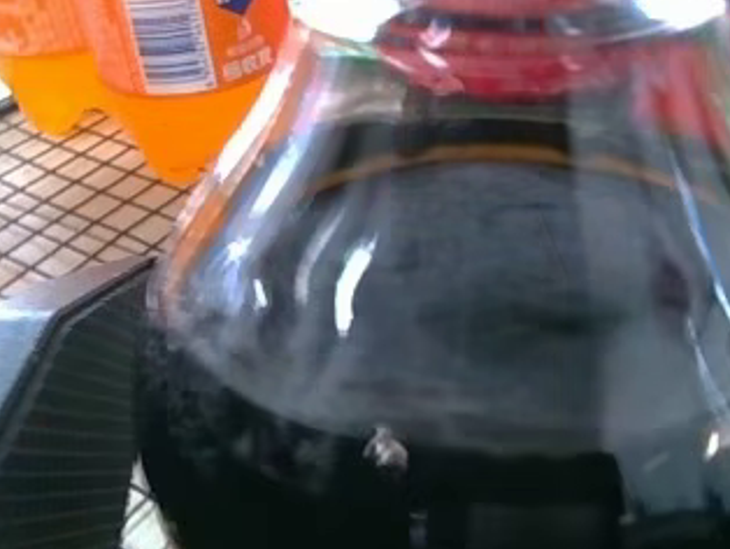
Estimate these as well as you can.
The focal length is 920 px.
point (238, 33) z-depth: 26.6 cm
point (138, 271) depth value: 8.7 cm
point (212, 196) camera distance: 7.2 cm
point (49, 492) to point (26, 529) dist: 0.4 cm
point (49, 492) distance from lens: 6.9 cm
